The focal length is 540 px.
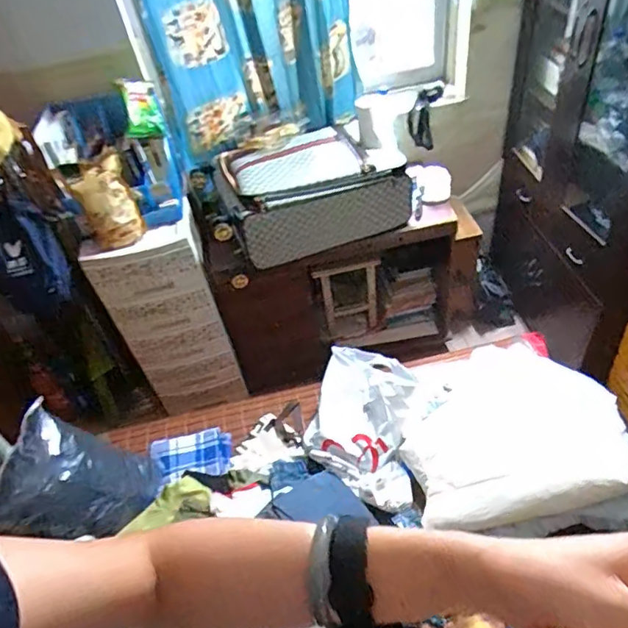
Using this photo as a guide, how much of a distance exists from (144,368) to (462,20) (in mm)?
1555

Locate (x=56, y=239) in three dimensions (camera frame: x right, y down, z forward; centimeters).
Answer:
(-76.7, -22.0, 168.1)

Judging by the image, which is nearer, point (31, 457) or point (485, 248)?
point (31, 457)

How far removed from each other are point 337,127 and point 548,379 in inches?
38.41

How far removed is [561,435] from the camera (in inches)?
55.37

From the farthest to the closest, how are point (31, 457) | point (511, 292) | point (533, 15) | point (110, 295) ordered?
1. point (511, 292)
2. point (110, 295)
3. point (533, 15)
4. point (31, 457)

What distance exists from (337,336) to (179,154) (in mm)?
861

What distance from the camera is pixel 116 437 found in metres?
1.730

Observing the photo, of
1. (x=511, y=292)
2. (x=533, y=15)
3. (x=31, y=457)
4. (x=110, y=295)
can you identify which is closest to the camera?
(x=31, y=457)

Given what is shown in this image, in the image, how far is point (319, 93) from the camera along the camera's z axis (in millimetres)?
1601

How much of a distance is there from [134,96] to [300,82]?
47.2 cm

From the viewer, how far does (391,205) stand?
1.659 metres

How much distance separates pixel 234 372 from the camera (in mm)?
2100

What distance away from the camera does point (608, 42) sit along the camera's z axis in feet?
5.416

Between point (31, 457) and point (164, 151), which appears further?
point (164, 151)

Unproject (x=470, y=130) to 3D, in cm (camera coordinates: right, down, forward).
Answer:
(52.1, -60.6, 180.7)

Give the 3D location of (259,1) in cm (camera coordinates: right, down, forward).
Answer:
(-13.3, -77.5, 140.6)

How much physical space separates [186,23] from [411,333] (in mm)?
1285

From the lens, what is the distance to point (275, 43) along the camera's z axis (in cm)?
153.4

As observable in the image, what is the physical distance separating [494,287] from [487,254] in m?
0.147

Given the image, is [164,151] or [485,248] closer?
[164,151]

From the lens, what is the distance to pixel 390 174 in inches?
61.39

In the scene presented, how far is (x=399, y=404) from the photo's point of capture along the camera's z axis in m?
1.467
